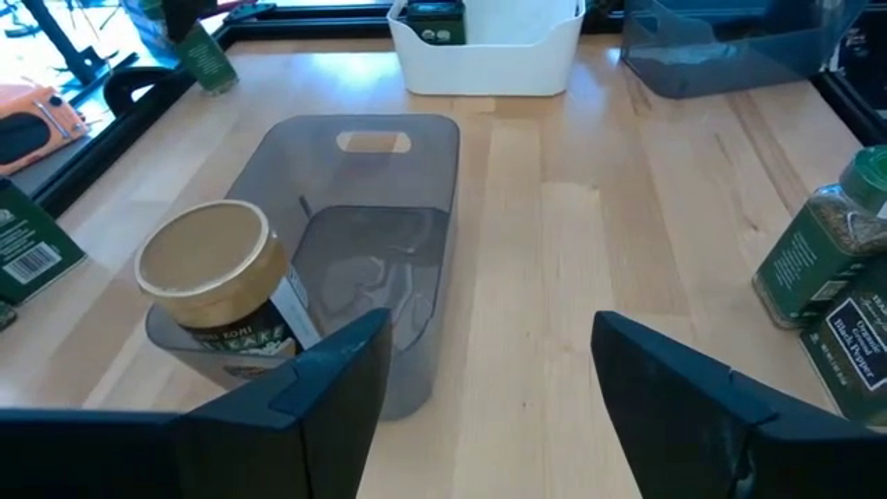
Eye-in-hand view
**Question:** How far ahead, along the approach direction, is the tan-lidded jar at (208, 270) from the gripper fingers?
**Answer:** Around 9.6 centimeters forward.

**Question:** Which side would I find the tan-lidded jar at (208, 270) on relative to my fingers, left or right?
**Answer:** It's left for the tan-lidded jar at (208, 270).

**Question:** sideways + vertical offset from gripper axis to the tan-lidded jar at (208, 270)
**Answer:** Move the gripper 12.2 centimeters left and 2.3 centimeters down.

